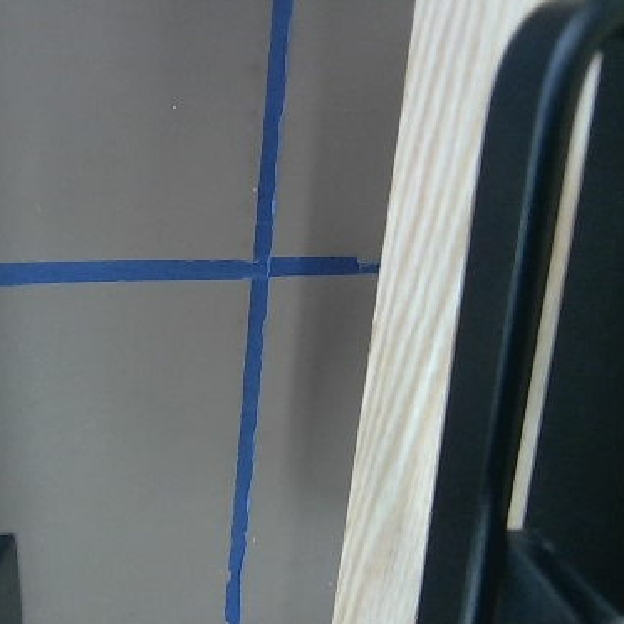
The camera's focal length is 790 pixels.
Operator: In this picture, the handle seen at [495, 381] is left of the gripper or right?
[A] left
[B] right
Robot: B
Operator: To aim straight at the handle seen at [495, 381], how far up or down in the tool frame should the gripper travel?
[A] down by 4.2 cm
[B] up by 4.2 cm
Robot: B
